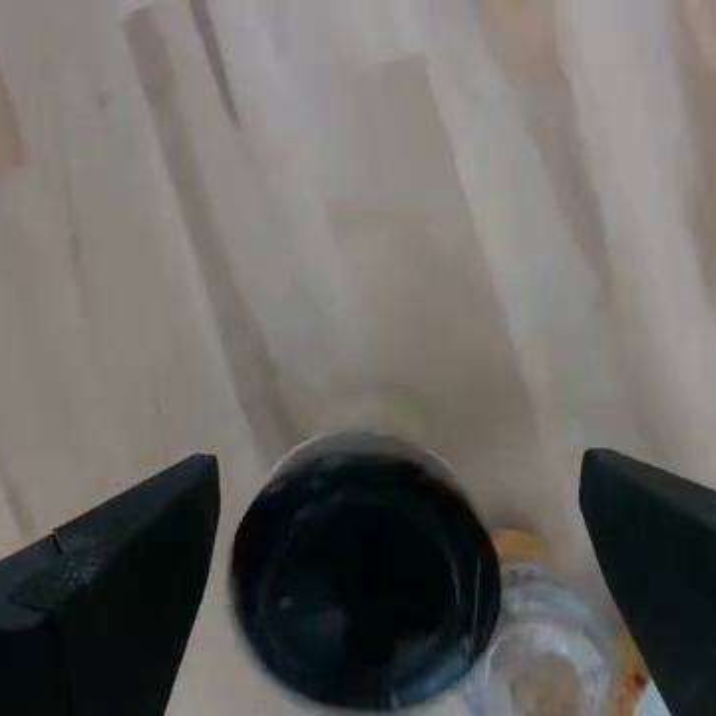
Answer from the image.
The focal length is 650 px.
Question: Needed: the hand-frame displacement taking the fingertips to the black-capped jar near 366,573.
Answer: About 0.5 centimeters to the left, 0.9 centimeters down and 1.5 centimeters back.

